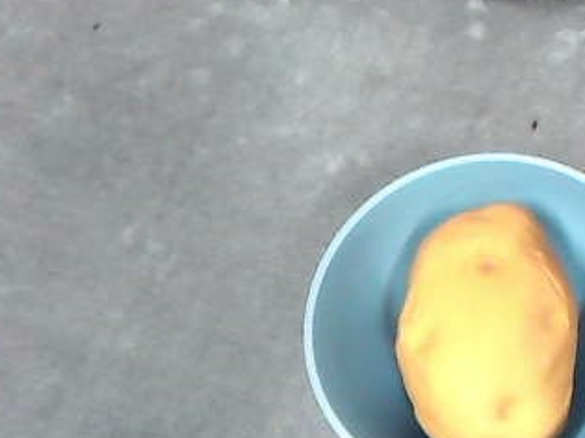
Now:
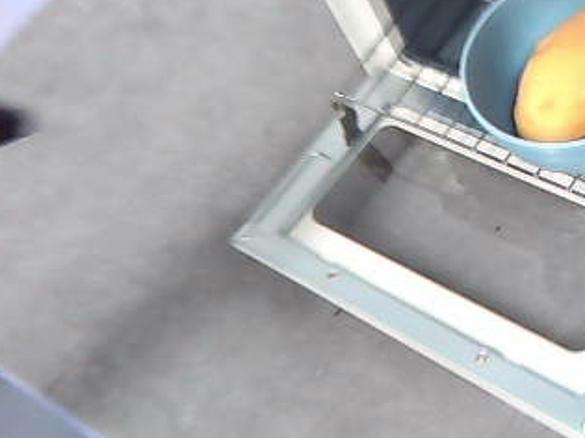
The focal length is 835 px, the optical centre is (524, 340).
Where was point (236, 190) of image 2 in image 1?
out of view
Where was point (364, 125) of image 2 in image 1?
out of view
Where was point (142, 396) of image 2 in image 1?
out of view
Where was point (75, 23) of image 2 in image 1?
out of view
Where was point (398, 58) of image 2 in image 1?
out of view
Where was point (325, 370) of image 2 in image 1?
out of view
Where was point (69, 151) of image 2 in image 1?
out of view
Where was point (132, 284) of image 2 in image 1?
out of view
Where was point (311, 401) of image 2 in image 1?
out of view
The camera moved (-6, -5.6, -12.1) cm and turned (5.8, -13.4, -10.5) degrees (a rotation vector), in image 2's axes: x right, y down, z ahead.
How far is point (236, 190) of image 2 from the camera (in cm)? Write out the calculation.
In image 1: out of view, so can't triangulate
Depth by eye ≈ 63.5 cm
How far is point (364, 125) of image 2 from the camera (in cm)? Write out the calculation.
In image 1: out of view, so can't triangulate
Depth by eye ≈ 60.2 cm
